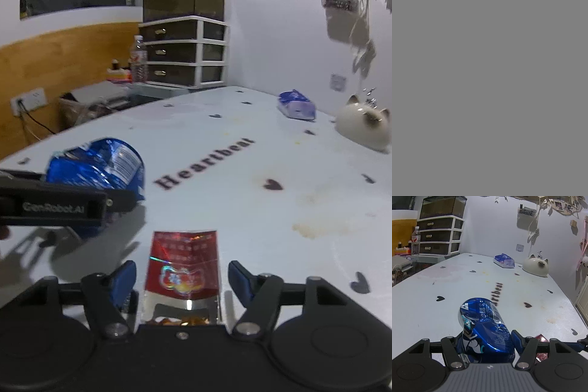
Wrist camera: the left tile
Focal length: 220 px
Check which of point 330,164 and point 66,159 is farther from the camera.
point 330,164
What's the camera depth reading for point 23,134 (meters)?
0.799
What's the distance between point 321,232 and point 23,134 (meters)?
1.161
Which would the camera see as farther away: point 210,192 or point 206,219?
point 210,192
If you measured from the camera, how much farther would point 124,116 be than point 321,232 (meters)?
0.296
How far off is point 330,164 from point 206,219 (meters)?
0.283
